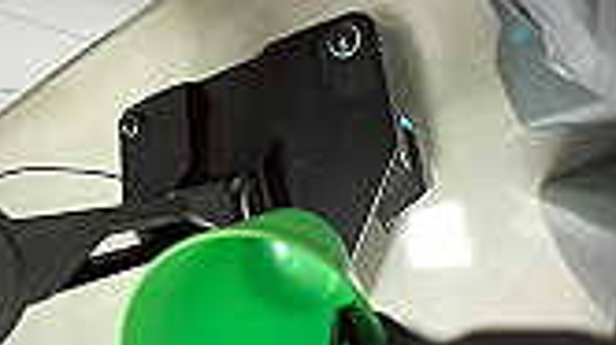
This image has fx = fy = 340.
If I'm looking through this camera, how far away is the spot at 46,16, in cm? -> 97.3
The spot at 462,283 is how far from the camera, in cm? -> 75.2
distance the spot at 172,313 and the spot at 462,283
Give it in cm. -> 74.7
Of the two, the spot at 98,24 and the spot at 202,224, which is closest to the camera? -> spot at 202,224
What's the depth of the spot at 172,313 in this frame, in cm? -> 15.5
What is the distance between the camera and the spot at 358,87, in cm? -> 53.7
